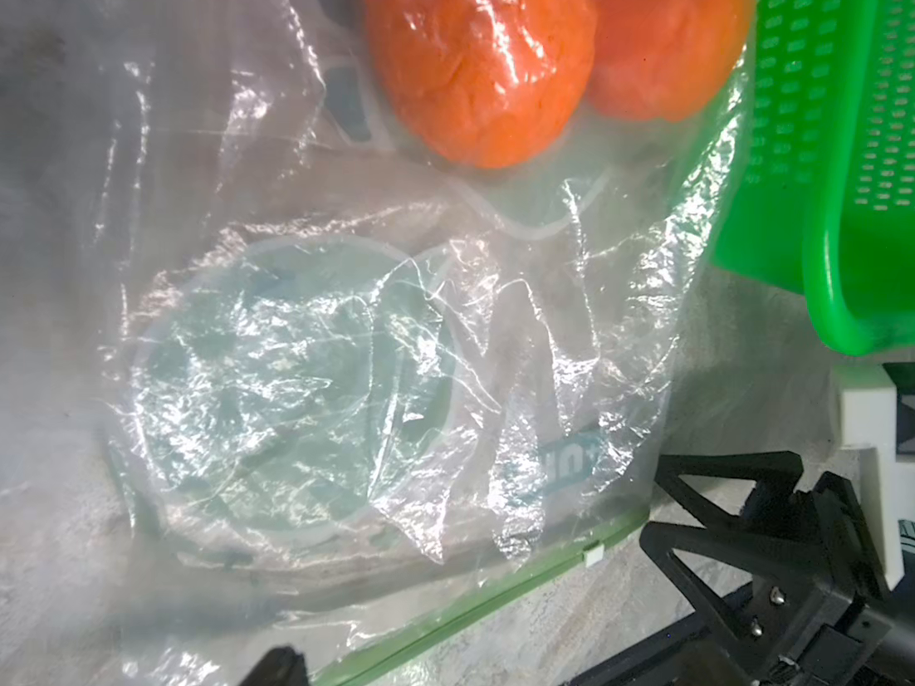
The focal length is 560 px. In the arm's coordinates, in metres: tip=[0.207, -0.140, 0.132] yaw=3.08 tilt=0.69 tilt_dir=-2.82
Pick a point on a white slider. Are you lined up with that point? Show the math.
White slider: at (594, 556)
Spot straight below the gripper: (271, 440)
Error right in the picture ~ 0.166 m
Error up in the picture ~ -0.104 m
Picture right, in the arm's axes = (cos(yaw), sin(yaw)) = (cos(3.08), sin(3.08)) = (-0.998, 0.062)
Picture up, in the arm's axes = (-sin(yaw), cos(yaw)) = (-0.062, -0.998)
Move = error right * picture right + error up * picture up = 0.166 * (-0.998, 0.062) + (-0.104) * (-0.062, -0.998) = (-0.159, 0.114) m
Goal = tip + move = (0.207, -0.140) + (-0.159, 0.114) = (0.048, -0.026) m
Distance to move = sqrt((-0.159)**2 + 0.114**2) = 0.196 m
Lined up (within 0.02 m)? 0.196 >= 0.02, so no
